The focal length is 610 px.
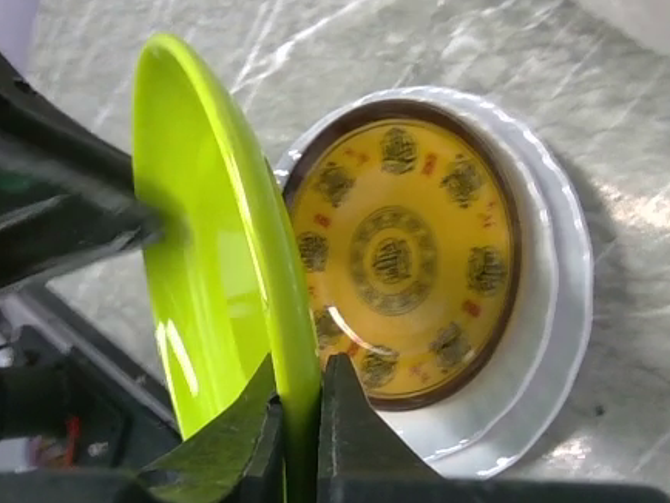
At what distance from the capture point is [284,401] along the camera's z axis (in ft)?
0.345

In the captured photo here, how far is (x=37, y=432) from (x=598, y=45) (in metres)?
0.496

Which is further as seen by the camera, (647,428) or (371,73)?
(371,73)

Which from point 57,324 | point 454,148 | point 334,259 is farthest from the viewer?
point 57,324

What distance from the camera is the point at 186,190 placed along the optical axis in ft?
0.715

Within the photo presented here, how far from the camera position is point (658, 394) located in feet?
0.858

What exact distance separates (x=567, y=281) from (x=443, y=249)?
62 mm

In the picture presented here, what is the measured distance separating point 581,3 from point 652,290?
0.136 meters

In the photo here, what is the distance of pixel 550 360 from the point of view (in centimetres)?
24.8

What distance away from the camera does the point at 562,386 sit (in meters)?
0.247

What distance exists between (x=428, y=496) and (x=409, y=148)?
0.279 m

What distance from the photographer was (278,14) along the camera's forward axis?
438 mm

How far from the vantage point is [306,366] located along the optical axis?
0.107m

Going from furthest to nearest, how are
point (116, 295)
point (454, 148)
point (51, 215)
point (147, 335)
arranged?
point (116, 295), point (147, 335), point (454, 148), point (51, 215)

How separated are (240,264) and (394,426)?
0.128m

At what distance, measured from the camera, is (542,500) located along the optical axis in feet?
0.105

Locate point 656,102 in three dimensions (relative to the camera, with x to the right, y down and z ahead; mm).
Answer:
(146, -68, 279)

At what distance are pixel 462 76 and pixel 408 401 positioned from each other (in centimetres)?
18.1

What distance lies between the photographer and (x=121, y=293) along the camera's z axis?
0.516m

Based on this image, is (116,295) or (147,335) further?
(116,295)

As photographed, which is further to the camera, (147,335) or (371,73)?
(147,335)

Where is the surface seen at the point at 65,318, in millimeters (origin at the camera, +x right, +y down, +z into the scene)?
(-256, 64, 569)

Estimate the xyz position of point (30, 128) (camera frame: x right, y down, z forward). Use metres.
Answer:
(-0.119, -0.048, 0.238)
